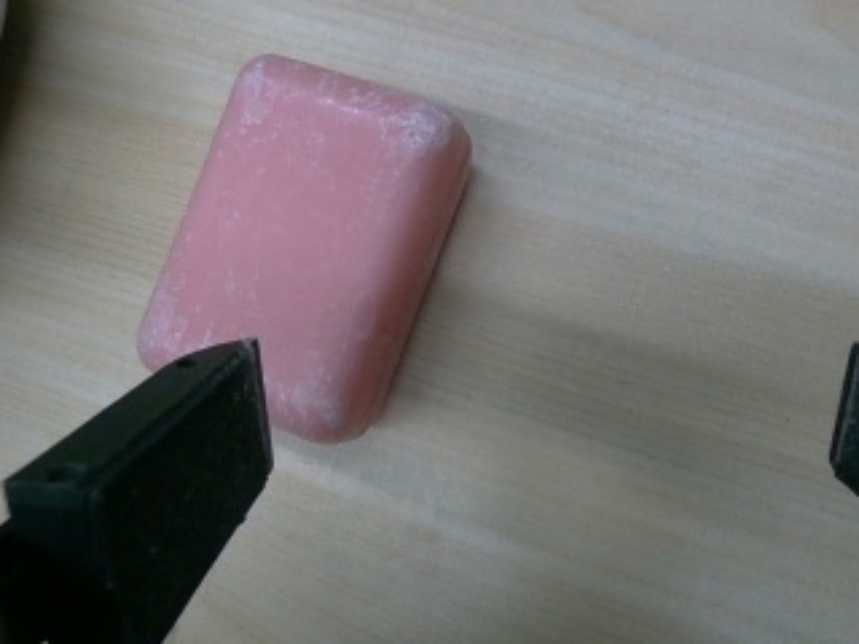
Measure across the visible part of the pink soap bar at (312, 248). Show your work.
Physical size ≈ 5.3 cm
Endpoints: (191, 202), (422, 291)
Apparent size = sqrt((422 - 191)^2 + (291 - 202)^2) = 248 px
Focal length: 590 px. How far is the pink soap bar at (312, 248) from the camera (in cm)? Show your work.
Depth = focal length * physical size / apparent size = 590 * 5.3 / 248 = 12.6 cm
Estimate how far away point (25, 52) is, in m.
0.170
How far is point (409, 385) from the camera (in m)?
0.145
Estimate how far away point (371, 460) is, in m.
0.145
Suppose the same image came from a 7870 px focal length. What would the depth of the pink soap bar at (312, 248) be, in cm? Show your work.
Depth = focal length * physical size / apparent size = 7870 * 5.3 / 248 = 168.2 cm
